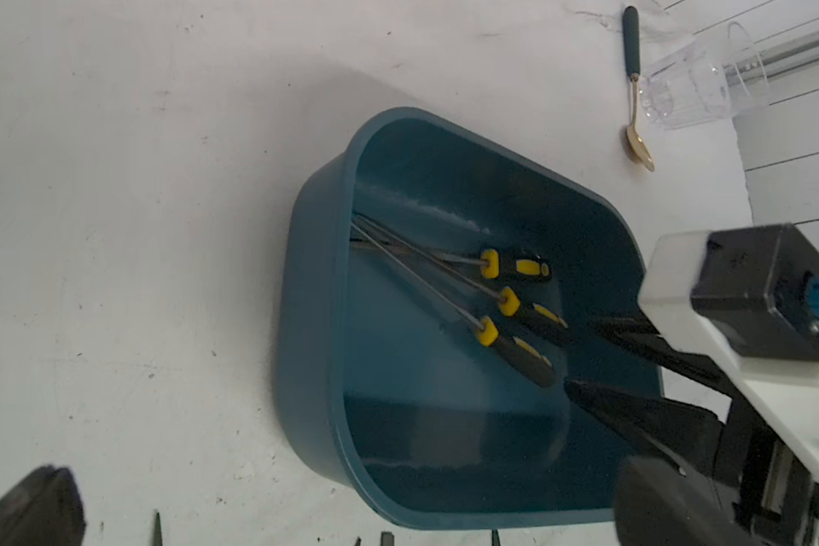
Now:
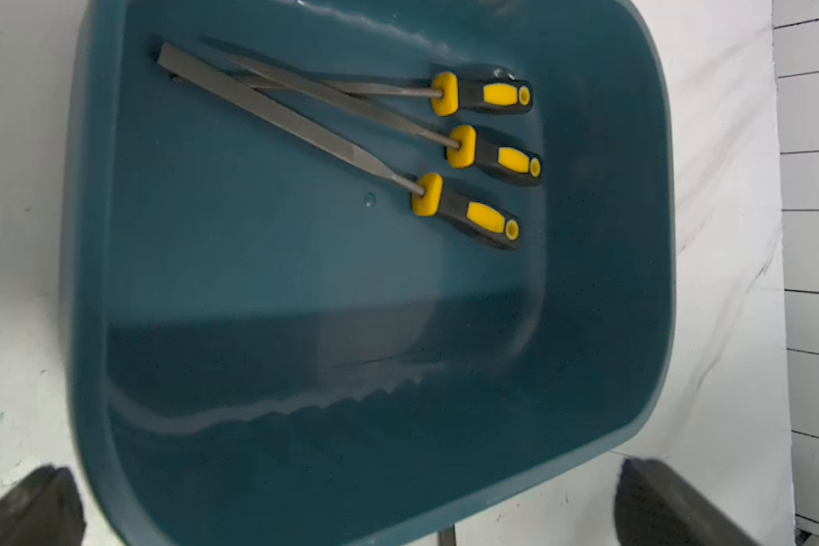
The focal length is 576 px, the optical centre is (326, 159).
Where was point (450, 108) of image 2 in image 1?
[493, 274]
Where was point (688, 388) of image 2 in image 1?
out of view
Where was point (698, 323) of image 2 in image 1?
hidden
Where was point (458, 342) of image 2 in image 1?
[506, 450]
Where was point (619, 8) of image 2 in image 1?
[606, 211]
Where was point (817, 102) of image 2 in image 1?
hidden
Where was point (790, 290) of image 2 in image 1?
hidden
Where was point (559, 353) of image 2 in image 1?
[584, 467]
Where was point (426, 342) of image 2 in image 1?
[483, 445]
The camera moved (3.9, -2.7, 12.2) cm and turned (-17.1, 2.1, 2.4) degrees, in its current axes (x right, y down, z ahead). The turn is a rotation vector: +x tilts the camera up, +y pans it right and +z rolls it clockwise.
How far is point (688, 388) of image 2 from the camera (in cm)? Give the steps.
Same point in image 1: out of view, so can't triangulate
Depth by eye ~ 42.1 cm
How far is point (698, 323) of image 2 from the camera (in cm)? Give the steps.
Same point in image 1: hidden, so can't triangulate
Depth by eye ~ 43.9 cm
